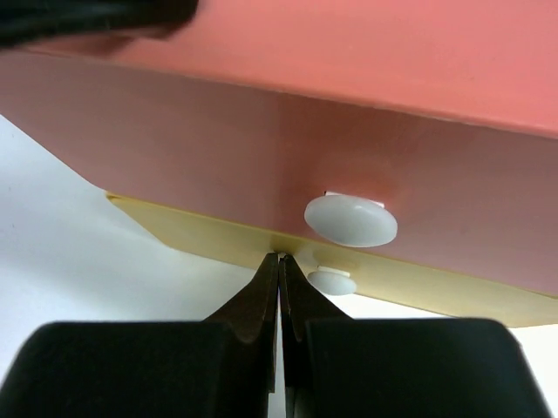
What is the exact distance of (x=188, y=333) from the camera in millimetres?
33

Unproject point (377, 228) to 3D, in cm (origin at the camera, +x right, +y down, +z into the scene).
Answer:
(2.4, 0.4, 8.8)

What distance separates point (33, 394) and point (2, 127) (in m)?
0.29

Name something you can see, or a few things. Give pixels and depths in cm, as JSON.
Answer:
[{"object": "yellow drawer", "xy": [201, 230], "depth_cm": 14.7}]

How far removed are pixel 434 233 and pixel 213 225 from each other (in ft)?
0.27

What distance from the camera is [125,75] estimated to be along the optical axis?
0.218 ft

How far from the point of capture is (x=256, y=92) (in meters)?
0.06

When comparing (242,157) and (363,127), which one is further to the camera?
(242,157)

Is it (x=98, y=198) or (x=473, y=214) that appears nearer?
(x=473, y=214)

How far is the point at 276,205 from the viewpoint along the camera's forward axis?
104 mm

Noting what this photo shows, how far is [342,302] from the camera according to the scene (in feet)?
0.60

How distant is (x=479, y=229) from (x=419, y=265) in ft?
0.12

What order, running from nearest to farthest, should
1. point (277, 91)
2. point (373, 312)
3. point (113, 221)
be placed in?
point (277, 91) → point (373, 312) → point (113, 221)

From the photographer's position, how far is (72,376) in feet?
0.10

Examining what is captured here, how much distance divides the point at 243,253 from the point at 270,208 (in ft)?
0.21

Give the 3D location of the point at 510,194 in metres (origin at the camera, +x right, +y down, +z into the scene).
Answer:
(0.046, -0.004, 0.070)

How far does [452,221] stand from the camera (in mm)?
86

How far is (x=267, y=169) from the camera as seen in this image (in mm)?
86
